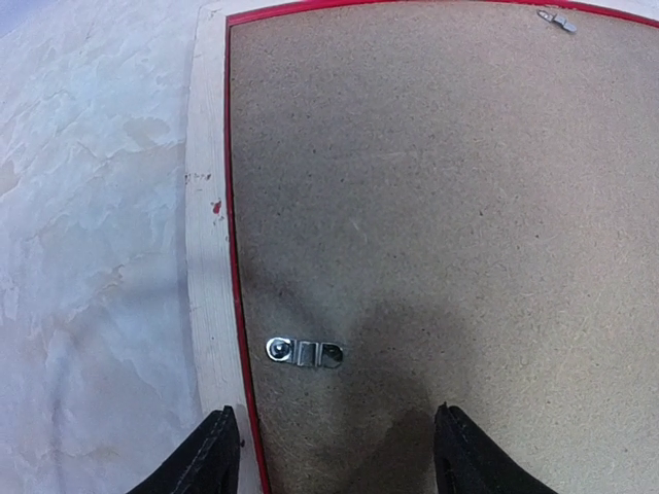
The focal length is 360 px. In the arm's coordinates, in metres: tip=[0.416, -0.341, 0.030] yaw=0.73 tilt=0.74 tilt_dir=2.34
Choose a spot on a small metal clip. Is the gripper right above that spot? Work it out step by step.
Small metal clip: at (303, 354)
Spot straight below the gripper: (336, 420)
Error right in the image ≈ -0.010 m
Error up in the image ≈ 0.021 m
Image right, in the arm's axes = (cos(yaw), sin(yaw)) = (cos(0.73), sin(0.73)) = (0.745, 0.667)
Image up, in the arm's axes = (-sin(yaw), cos(yaw)) = (-0.667, 0.745)
Move = error right × image right + error up × image up = -0.010 × (0.745, 0.667) + 0.021 × (-0.667, 0.745) = (-0.021, 0.009) m
Target = tip + move = (0.416, -0.341) + (-0.021, 0.009) = (0.395, -0.332) m
Length of the move = √((-0.021)² + 0.009²) = 0.023 m
Lined up (within 0.02 m)? 0.023 ≥ 0.02, so no
